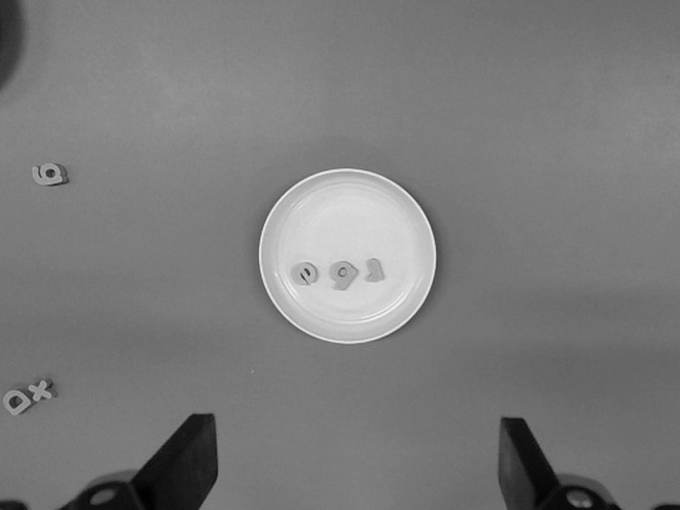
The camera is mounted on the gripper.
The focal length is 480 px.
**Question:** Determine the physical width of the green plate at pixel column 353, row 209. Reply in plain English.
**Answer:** In reality, the green plate at pixel column 353, row 209 is 0.199 meters wide.

